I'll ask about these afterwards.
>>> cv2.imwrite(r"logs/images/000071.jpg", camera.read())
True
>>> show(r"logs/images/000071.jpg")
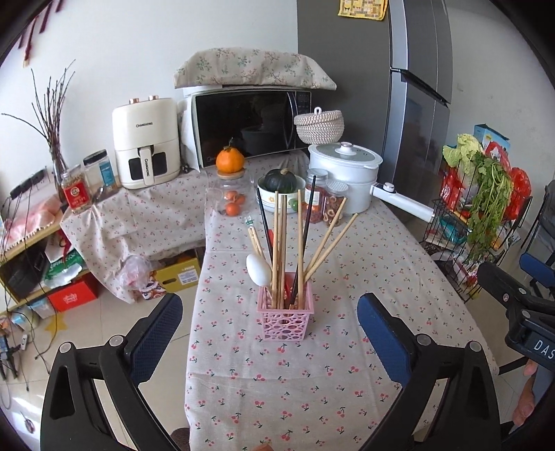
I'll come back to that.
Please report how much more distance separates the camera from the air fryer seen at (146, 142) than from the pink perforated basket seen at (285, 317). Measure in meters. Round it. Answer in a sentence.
It's 0.26m farther away.
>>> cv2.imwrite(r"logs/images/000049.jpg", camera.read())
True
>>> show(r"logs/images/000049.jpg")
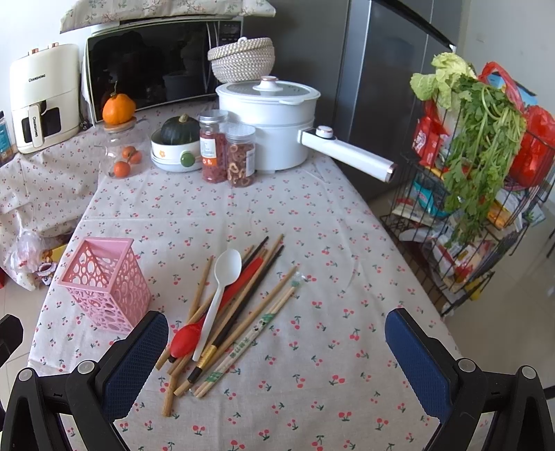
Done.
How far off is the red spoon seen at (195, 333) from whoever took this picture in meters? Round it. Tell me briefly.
Around 0.27m.
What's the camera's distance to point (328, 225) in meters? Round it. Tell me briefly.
Around 0.46m.
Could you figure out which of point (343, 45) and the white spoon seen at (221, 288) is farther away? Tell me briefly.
Point (343, 45), by depth.
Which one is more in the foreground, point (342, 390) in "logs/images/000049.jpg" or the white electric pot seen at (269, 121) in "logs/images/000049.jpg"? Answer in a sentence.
Point (342, 390) in "logs/images/000049.jpg" sits closer.
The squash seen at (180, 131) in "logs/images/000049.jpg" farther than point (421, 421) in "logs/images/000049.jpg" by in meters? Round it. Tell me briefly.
0.33m behind.
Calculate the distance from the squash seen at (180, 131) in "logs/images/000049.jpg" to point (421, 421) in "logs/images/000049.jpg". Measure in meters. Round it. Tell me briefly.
Around 0.68m, point to point.
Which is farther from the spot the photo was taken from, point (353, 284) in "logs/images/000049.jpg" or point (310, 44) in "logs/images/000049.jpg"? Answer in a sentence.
My answer is point (310, 44) in "logs/images/000049.jpg".
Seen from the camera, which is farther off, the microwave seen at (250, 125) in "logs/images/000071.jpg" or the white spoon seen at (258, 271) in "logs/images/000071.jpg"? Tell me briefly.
The microwave, by depth.
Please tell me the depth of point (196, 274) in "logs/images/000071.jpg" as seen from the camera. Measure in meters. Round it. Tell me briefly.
Roughly 0.79m from the viewpoint.
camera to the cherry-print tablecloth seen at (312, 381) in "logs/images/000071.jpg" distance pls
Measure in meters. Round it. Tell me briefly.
0.27m, roughly.
